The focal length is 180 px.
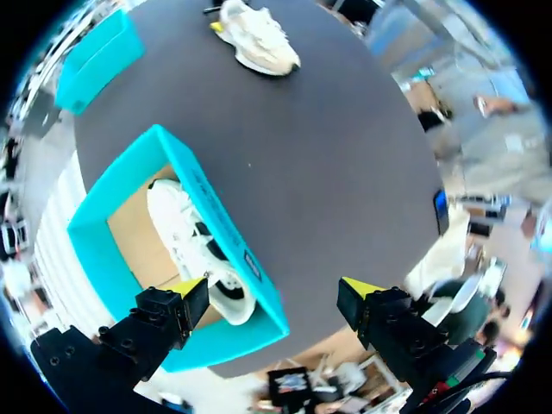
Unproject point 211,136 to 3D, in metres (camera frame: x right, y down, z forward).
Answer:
(-0.129, -0.153, 0.337)

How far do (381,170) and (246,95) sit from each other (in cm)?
36.7

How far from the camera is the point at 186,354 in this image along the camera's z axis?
27.3 cm

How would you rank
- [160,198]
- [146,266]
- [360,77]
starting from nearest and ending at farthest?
1. [160,198]
2. [146,266]
3. [360,77]

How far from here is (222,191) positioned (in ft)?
1.15

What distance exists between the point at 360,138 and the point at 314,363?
1.90m

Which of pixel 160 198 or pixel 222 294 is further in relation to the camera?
pixel 222 294

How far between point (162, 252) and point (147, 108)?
34.3 centimetres

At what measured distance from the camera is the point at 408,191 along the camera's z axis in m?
0.41

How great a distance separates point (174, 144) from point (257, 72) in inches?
10.53

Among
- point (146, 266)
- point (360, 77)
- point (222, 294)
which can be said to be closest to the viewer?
point (222, 294)

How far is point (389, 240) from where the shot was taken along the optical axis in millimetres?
411

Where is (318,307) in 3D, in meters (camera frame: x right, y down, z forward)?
(0.110, 0.239, 0.399)

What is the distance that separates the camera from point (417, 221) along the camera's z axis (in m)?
0.42

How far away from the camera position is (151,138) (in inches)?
8.09

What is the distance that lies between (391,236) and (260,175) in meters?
0.37

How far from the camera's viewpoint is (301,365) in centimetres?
126.3

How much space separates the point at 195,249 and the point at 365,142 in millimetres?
426

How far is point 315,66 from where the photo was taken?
35.0 cm

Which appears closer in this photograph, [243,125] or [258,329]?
[258,329]

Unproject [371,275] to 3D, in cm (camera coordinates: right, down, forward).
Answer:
(25.6, 17.0, 41.3)

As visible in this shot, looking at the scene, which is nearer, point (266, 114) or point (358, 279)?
point (266, 114)

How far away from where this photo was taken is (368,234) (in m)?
0.40
